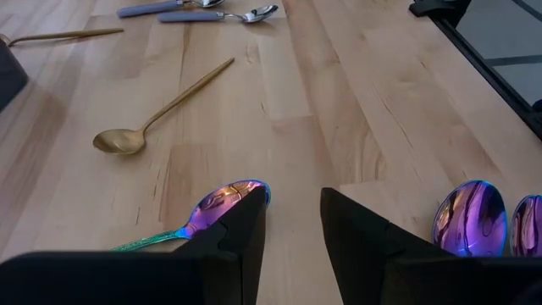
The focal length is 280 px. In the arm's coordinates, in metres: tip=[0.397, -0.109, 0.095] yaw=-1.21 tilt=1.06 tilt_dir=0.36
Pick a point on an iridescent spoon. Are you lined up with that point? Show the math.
Iridescent spoon: pixel (222, 203)
Where the gripper would land if lowered vertically: (290, 277)
Gap right in the picture: about -0.046 m
Gap up in the picture: about 0.041 m
Picture right, in the arm's axes = (cos(yaw), sin(yaw)) = (cos(-1.21), sin(-1.21)) = (0.353, -0.936)
Picture up, in the arm's axes = (-sin(yaw), cos(yaw)) = (0.936, 0.353)
Move = gap right * picture right + gap up * picture up = -0.046 * (0.353, -0.936) + 0.041 * (0.936, 0.353) = (0.022, 0.058) m
Goal = tip + move = (0.397, -0.109) + (0.022, 0.058) = (0.419, -0.051) m
Length of the move = sqrt(0.022^2 + 0.058^2) = 0.062 m
Lined up (within 0.02 m)? 0.062 >= 0.02, so no
